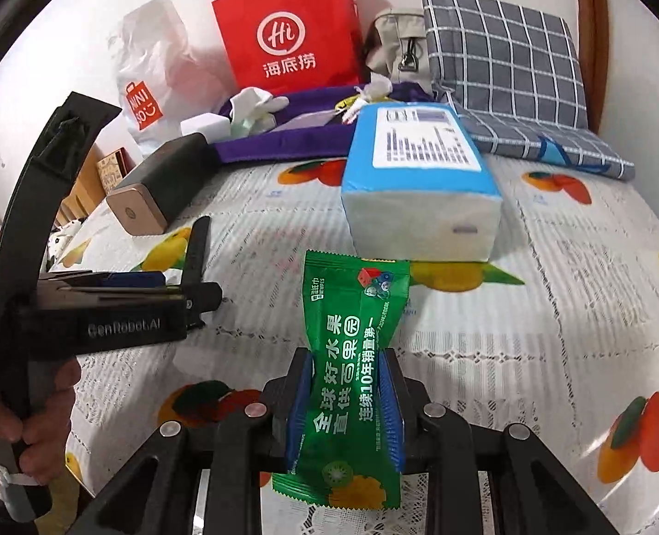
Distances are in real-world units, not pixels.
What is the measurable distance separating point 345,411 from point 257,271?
0.12m

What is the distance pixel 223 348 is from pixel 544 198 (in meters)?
0.28

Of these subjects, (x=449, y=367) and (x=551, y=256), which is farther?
(x=551, y=256)

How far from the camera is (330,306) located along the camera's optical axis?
13.7 centimetres

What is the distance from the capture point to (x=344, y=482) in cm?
8.6

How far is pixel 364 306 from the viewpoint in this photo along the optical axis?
0.447 feet

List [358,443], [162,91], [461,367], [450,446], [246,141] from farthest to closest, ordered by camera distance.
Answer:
1. [162,91]
2. [246,141]
3. [461,367]
4. [358,443]
5. [450,446]

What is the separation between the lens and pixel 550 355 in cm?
11.3

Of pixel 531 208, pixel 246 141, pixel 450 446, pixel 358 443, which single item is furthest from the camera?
pixel 246 141

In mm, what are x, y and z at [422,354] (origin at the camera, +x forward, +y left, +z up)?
(133, -47, -43)

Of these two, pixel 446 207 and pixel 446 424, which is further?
pixel 446 207

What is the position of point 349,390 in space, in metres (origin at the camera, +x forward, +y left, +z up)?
(0.113, -0.008, -0.052)

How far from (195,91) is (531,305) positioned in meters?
0.58

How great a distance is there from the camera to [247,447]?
0.199ft

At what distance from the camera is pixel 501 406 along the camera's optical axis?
105mm

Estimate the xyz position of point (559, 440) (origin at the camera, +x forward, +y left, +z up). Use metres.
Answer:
(0.082, -0.109, -0.081)

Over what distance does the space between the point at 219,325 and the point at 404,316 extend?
4.46 inches

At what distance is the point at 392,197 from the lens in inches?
5.60

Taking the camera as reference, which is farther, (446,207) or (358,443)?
(446,207)

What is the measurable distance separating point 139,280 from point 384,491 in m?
0.21

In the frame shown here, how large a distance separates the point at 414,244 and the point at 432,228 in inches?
0.67

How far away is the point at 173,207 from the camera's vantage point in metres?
0.27

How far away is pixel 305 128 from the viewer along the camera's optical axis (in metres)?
0.28
